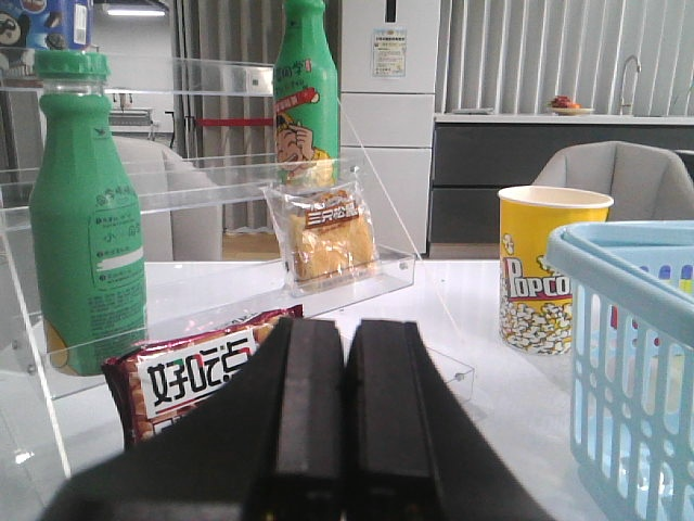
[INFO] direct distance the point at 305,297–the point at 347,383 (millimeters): 365
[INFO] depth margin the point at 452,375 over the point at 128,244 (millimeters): 214
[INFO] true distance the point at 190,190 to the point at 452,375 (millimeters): 327
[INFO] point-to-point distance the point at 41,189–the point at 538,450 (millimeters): 420
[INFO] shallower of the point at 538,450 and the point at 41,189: point at 41,189
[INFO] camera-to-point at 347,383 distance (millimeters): 99
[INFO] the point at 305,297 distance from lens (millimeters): 461
